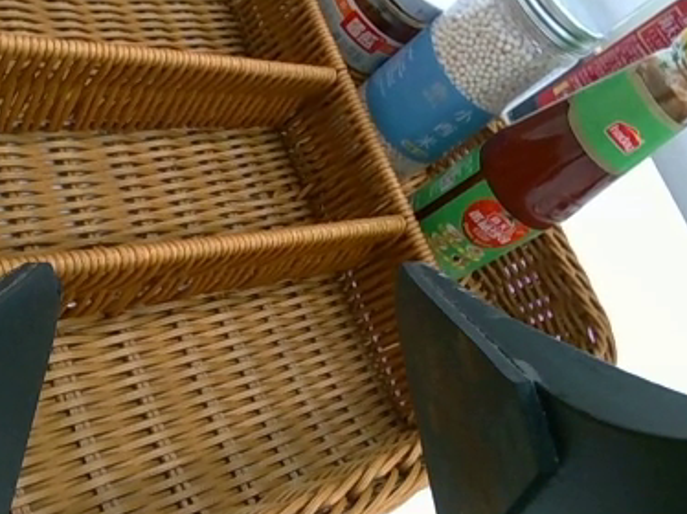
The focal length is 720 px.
> how far is it the point at (208,384) to the green-and-red yellow-capped bottle located at (590,123)
(in mm)
191 millimetres.
> camera to the green-and-red yellow-capped bottle located at (590,123) distance pls
(in mm)
310 millimetres.
> What is the distance between the camera and the stubby silver-lidded jar located at (489,43), in mm?
334 millimetres.
> Say the depth of the point at (90,10). (in mm)
333 millimetres.
> Tell me by how much the point at (355,430) is farther from the camera than the point at (21,274). (in mm)
206 millimetres.
> Am I right that the point at (234,24) is closer to the camera than the point at (208,384), or not?
No.
> Please report the distance between the lens and the point at (467,19). (in mm)
338 millimetres.
> how far is it the stubby silver-lidded jar located at (489,43) to the point at (90,10)
(in mm)
192 millimetres.
